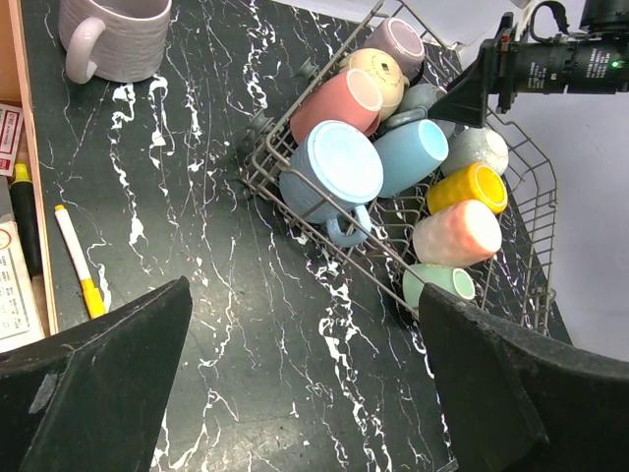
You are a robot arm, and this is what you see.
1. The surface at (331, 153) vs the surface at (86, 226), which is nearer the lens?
The surface at (86, 226) is closer to the camera.
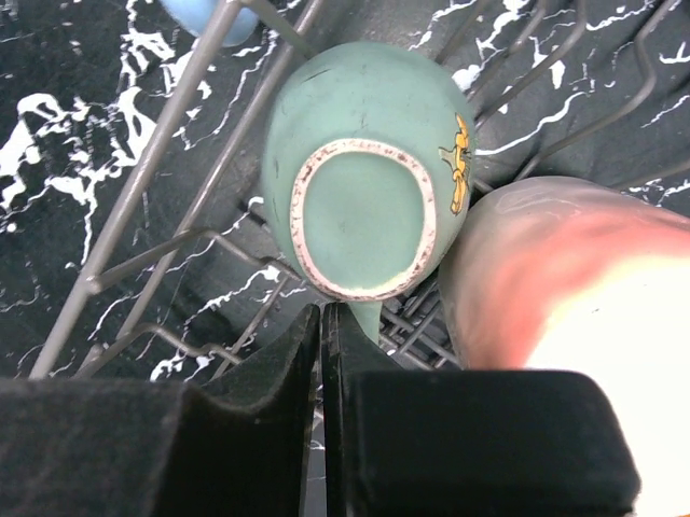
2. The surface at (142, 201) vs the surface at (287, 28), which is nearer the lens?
The surface at (287, 28) is closer to the camera.
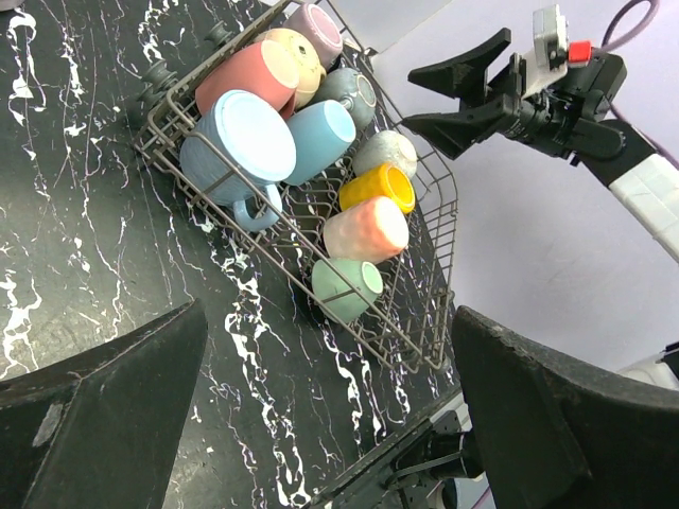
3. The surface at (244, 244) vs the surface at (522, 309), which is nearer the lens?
The surface at (244, 244) is closer to the camera.
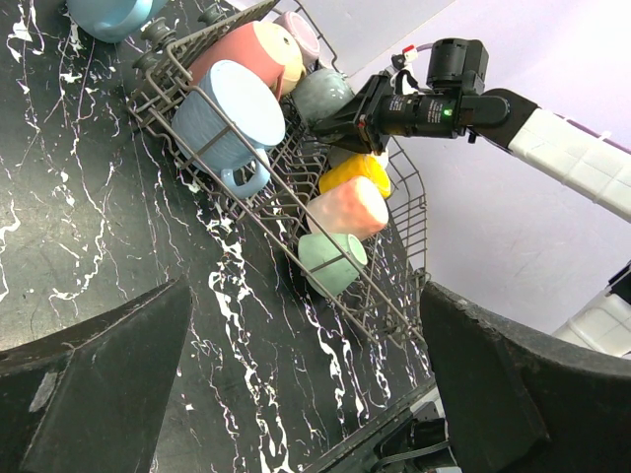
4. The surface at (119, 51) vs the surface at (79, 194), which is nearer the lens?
The surface at (79, 194) is closer to the camera.
